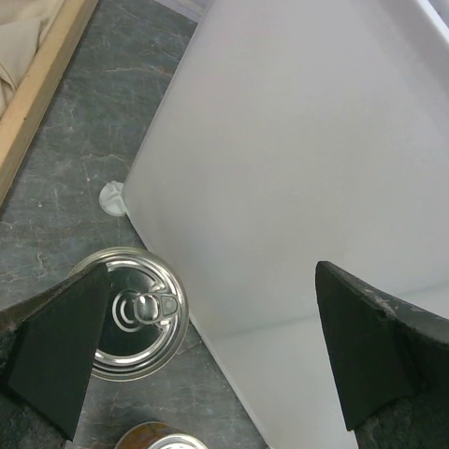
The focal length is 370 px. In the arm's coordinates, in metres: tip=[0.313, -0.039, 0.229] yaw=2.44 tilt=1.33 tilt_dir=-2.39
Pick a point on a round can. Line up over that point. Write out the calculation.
Round can: at (149, 435)
Where the gripper would land: (141, 316)
Error right in the image: about 0.027 m
Error up in the image: about -0.075 m
Image right, in the arm's axes = (cos(yaw), sin(yaw)) = (cos(2.44), sin(2.44)) = (-0.764, 0.645)
Image up, in the arm's axes = (-sin(yaw), cos(yaw)) = (-0.645, -0.764)
Move = error right * image right + error up * image up = 0.027 * (-0.764, 0.645) + (-0.075) * (-0.645, -0.764) = (0.028, 0.075) m
New position = tip + move = (0.313, -0.039) + (0.028, 0.075) = (0.341, 0.036) m
Length of the move = sqrt(0.028^2 + 0.075^2) = 0.080 m
Lined up to begin with (within 0.02 m)? 0.080 >= 0.02, so no
